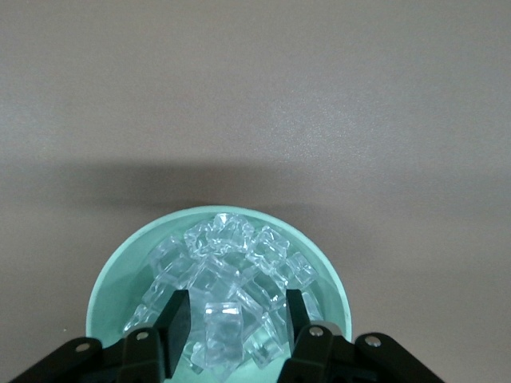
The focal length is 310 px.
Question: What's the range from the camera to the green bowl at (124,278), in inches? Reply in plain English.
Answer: The z-distance from the camera to the green bowl at (124,278) is 6.9 in.

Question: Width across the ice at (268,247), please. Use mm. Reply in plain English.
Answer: The ice at (268,247) is approximately 21 mm in width.

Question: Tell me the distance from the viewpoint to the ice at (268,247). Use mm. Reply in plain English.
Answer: The range from the camera to the ice at (268,247) is 182 mm.

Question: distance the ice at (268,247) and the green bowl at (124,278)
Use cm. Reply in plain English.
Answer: The straight-line distance between the ice at (268,247) and the green bowl at (124,278) is 8.4 cm.

